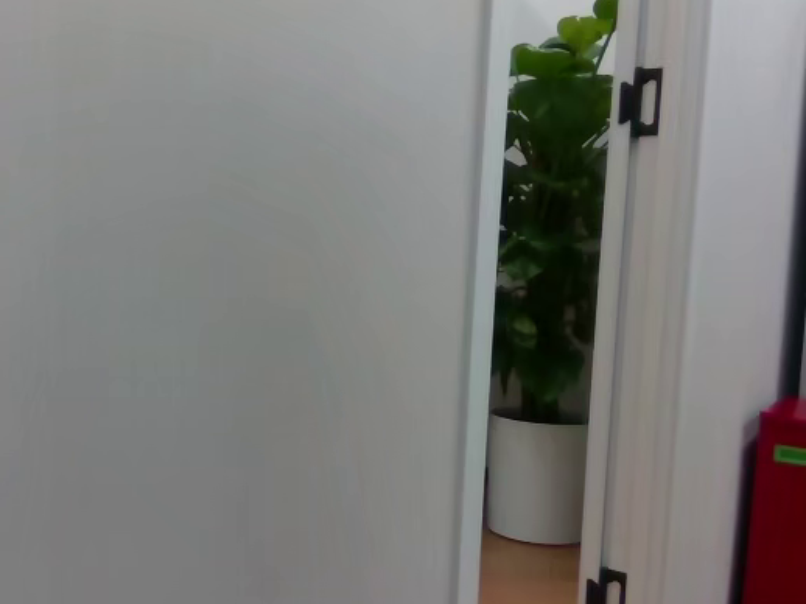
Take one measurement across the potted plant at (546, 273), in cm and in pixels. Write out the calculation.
True size ≈ 143.0 cm
Edges: (528, 540), (565, 19)
Apparent size = √((565 - 528)² + (540 - 19)²) = 522 px
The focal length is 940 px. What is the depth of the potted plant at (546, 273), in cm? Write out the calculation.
Depth = focal length · true size / apparent size = 940 · 143.0 / 522 = 257.5 cm
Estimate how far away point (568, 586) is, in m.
2.504
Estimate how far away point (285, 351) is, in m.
0.763
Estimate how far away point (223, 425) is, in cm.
71.4
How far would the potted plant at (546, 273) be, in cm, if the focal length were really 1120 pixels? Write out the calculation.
Depth = focal length · true size / apparent size = 1120 · 143.0 / 522 = 306.8 cm
